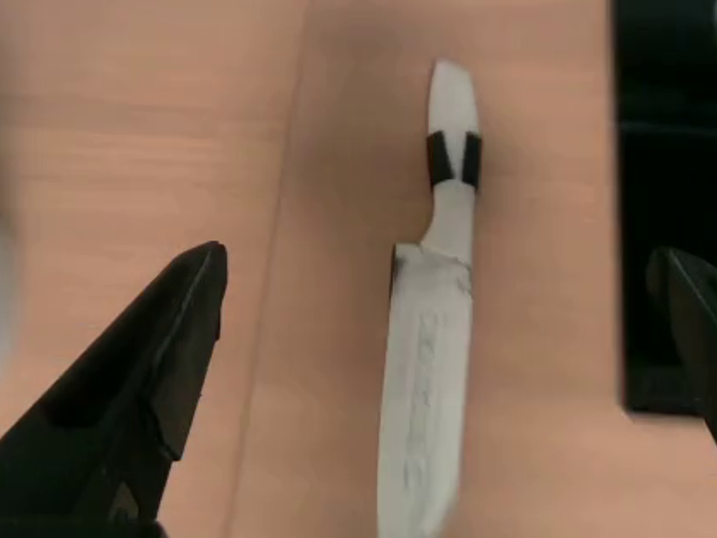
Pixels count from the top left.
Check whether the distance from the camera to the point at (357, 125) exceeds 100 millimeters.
Yes.
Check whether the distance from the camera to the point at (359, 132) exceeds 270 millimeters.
Yes.
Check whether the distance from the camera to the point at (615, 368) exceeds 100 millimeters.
Yes.
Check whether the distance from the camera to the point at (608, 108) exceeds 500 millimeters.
No.
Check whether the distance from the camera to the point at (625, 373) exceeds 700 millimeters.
No.
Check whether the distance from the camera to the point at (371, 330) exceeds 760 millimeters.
No.
